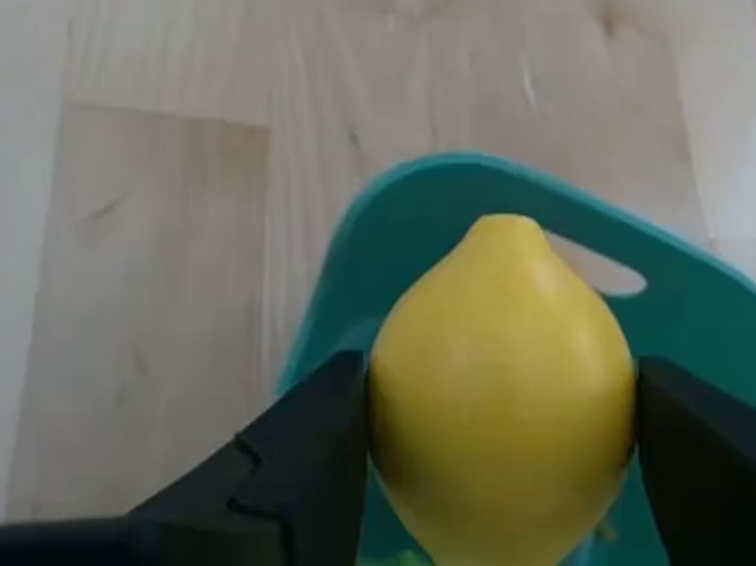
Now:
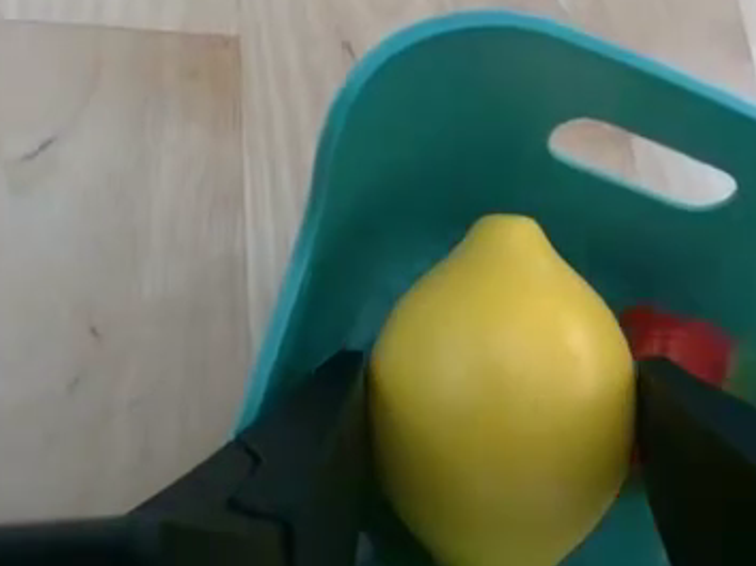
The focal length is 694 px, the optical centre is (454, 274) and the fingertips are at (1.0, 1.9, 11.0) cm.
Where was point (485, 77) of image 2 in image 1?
[459, 196]
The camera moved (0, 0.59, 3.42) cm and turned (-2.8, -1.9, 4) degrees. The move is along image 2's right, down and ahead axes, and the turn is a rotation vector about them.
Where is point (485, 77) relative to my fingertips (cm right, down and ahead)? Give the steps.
Same point in image 1: (459, 196)
Lens distortion: small
Corrected for the turn = (459, 196) rotated by (2.8, 1.9, -4) degrees = (475, 160)
Shift in y = 160 − 77 = 83 px
Pixels from centre = 160 − 274 = -114 px
Depth = (focal length × move down − pixels from centre × move ahead) / shift = (694 × 0.59 − (-114) × 3.42) / 83 = (409.46 − (-389.88)) / 83 = 799.34 / 83 = 9.6 cm
Right of the camera = (x − centre x) × depth / focal length = (485 − 454) × 9.6 / 694 = 0.4 cm
Down from the camera = (y − centre y) × depth / focal length = (77 − 274) × 9.6 / 694 = -2.7 cm
Offset = (right, down, depth) − fingertips = (0.4, -2.7, 9.6) − (1.0, 1.9, 11.0) = (-0.6, -4.6, -1.4) cm
If I closed now, would that point be between the fingertips? no
